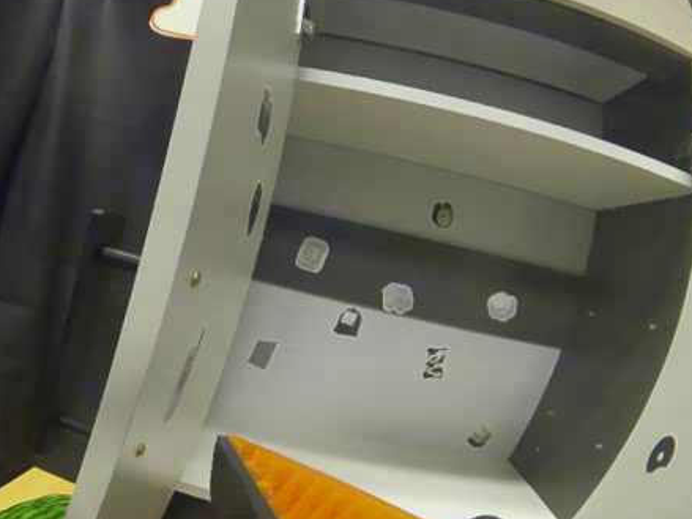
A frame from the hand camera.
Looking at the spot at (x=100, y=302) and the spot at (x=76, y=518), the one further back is the spot at (x=100, y=302).
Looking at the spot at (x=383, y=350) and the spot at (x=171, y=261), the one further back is the spot at (x=383, y=350).
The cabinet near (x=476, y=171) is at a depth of 27.0 inches.
